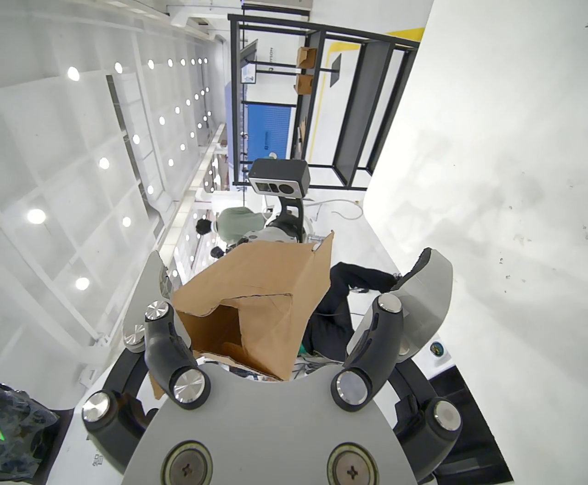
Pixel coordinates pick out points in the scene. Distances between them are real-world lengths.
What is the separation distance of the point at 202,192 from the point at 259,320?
5.70 metres

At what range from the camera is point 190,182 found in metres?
5.63

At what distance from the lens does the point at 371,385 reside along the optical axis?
0.184 ft

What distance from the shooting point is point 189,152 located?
5.57 m

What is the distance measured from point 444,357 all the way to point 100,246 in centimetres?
443.5

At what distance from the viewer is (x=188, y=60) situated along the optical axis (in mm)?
5154

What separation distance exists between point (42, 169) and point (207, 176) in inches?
131.23

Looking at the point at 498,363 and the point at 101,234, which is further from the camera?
the point at 101,234

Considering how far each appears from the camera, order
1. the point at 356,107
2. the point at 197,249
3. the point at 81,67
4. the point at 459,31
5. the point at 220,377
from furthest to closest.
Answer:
1. the point at 197,249
2. the point at 81,67
3. the point at 356,107
4. the point at 459,31
5. the point at 220,377

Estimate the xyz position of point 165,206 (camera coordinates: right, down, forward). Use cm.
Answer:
(-247.8, -71.9, 491.4)

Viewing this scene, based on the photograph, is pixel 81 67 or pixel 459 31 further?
pixel 81 67

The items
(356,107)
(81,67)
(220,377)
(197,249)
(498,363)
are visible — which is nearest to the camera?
(220,377)

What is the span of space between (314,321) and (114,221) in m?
3.94

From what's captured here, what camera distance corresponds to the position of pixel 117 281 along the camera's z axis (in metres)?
3.86

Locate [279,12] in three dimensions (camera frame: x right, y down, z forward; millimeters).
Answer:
(65, -3853, 3453)

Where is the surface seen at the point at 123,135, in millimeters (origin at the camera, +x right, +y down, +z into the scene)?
(-2699, -1845, 3834)

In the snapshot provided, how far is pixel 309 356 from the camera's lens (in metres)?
1.17

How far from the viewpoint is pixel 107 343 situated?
3.51 m

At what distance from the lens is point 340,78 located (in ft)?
7.97

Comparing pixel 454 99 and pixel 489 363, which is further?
pixel 454 99

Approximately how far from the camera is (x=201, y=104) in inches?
227.10

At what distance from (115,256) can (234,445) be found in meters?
4.66

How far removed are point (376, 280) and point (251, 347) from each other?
4.248 ft
